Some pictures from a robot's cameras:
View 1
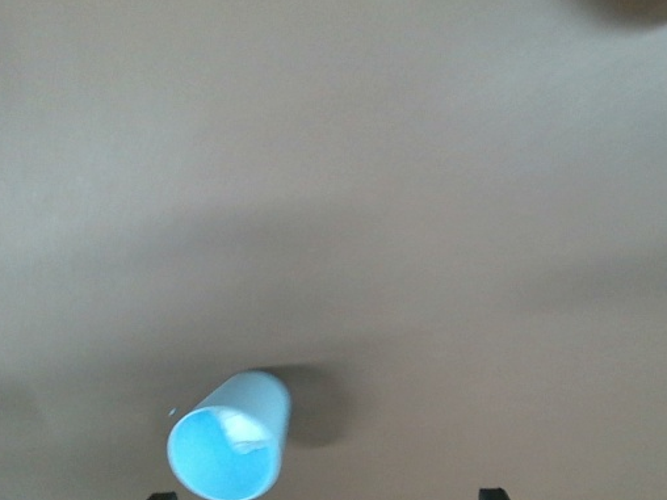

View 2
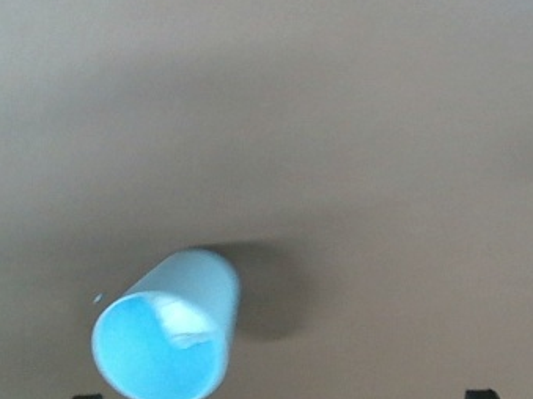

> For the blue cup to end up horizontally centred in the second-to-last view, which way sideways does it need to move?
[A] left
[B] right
[B]
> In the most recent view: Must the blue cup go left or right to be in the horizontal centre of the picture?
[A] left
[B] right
[B]
